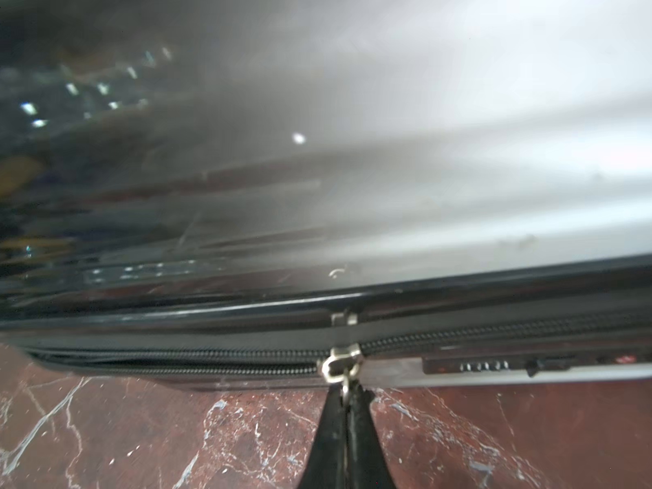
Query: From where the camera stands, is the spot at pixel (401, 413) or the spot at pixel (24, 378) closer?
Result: spot at pixel (401, 413)
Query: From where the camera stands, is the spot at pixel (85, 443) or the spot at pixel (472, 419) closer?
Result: spot at pixel (472, 419)
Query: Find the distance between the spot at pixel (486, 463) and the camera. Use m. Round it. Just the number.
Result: 0.16
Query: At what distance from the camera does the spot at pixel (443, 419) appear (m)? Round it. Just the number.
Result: 0.18
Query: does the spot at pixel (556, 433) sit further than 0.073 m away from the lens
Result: yes
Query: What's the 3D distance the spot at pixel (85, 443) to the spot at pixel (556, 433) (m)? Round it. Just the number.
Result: 0.36
